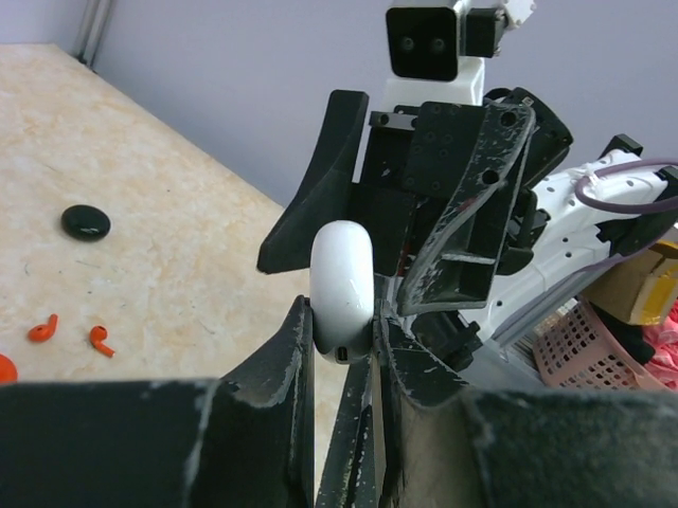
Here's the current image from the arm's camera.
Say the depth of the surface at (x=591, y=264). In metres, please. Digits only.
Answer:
0.496
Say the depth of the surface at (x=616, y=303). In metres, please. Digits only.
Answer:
0.779
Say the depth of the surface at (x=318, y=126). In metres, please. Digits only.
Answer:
0.777
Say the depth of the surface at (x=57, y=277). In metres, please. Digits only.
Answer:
0.411
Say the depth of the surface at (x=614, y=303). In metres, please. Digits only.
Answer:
0.781
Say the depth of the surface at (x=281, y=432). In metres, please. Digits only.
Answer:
0.068
